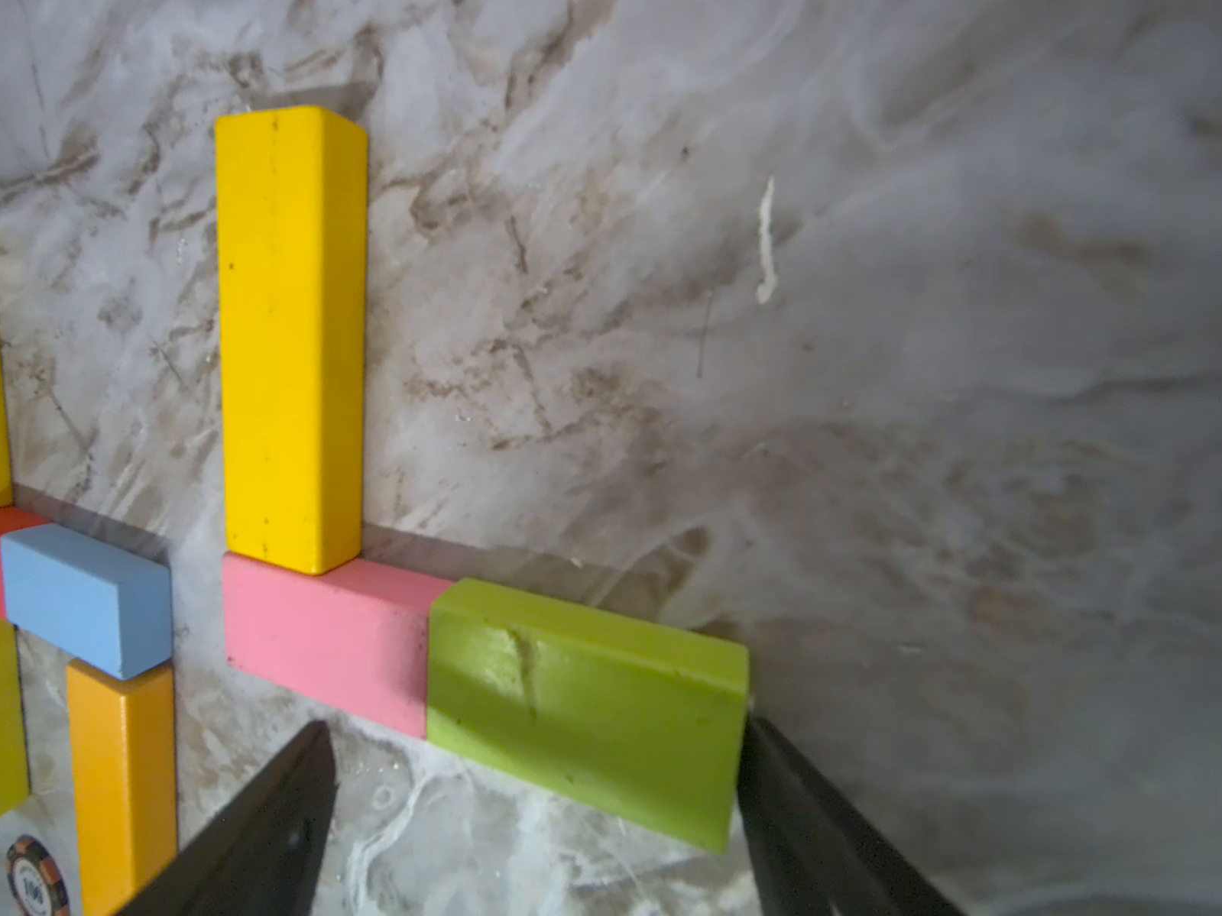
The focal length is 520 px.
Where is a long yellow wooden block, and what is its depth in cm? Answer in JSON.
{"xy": [123, 739], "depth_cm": 15.2}
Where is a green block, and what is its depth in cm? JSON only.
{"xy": [591, 700], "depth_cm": 9.2}
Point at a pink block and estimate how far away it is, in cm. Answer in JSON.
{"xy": [327, 634], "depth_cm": 11.4}
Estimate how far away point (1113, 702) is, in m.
0.076
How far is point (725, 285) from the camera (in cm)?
8.9
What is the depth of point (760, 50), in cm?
8.2
